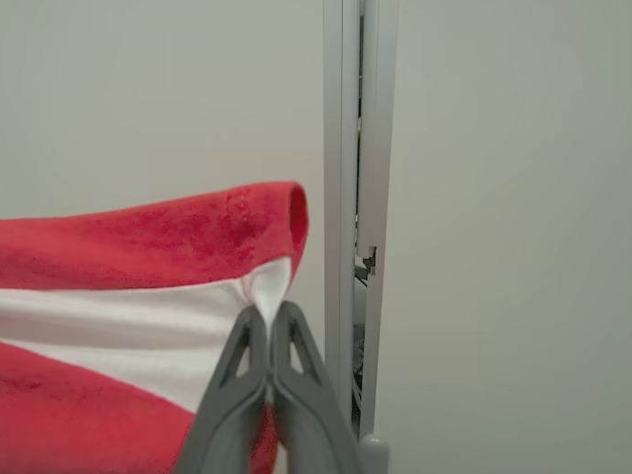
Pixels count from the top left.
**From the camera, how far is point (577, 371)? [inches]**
19.0 inches.

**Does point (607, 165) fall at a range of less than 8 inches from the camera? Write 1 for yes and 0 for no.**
0

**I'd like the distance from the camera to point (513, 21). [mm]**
397 millimeters.

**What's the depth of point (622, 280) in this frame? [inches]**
17.7 inches.

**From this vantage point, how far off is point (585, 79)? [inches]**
15.9 inches.

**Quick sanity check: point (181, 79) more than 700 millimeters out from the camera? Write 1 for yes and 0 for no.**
0

